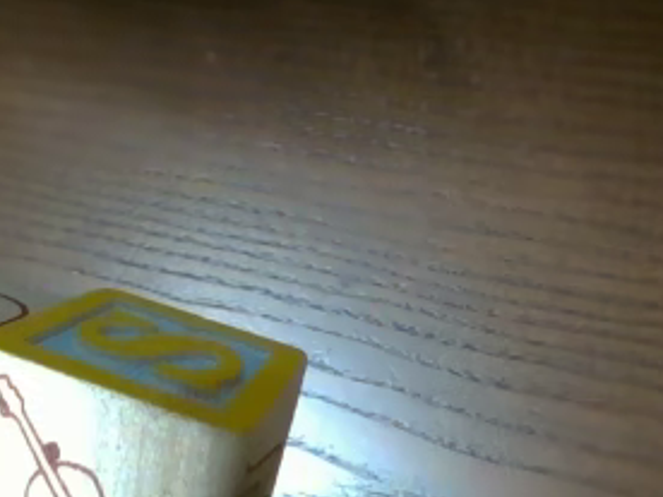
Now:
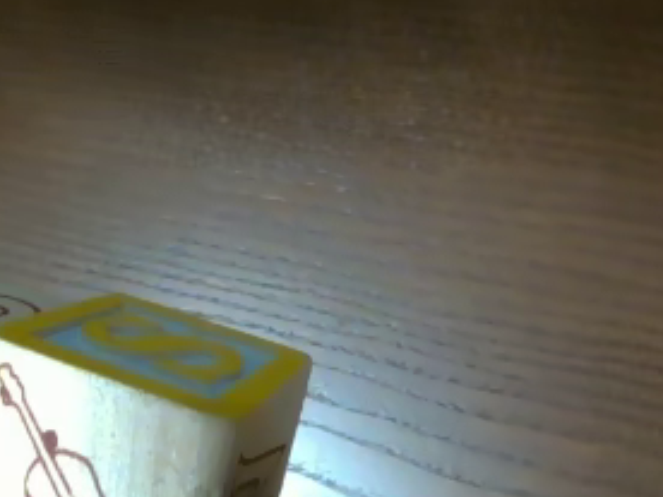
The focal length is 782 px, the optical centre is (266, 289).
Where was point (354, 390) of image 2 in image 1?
[359, 357]
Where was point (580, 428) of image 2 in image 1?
[608, 399]
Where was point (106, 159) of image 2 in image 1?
[83, 104]
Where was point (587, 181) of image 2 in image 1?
[622, 121]
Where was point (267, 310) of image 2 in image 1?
[263, 271]
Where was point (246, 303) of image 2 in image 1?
[239, 263]
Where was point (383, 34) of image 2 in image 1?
out of view
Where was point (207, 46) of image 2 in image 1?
out of view
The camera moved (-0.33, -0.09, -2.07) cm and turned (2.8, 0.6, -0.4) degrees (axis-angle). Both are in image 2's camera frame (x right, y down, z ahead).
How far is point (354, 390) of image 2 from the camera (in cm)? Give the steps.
Match in image 1: (359, 357)
Lens distortion: small
With the camera's turn undone = (359, 357) rotated by (-2.8, -0.6, 0.4) degrees = (351, 396)
Disparity in y = 396 - 390 = 6 px, too small to triangulate
Depth by eye ~ 21.9 cm
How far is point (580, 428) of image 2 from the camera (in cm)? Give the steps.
Match in image 1: (608, 399)
Lens distortion: small
With the camera's turn undone = (608, 399) rotated by (-2.8, -0.6, 0.4) degrees = (600, 440)
Disparity in x = 600 - 580 = 20 px
Pixels from centre = 600 - 266 = 334 px
Depth = (focal length * move right - pixels from centre * move ahead) / disparity = (782 * (-0.33) - 334 * (-2.07)) / 20 = (-258.06 - (-691.38)) / 20 = 433.32 / 20 = 21.7 cm
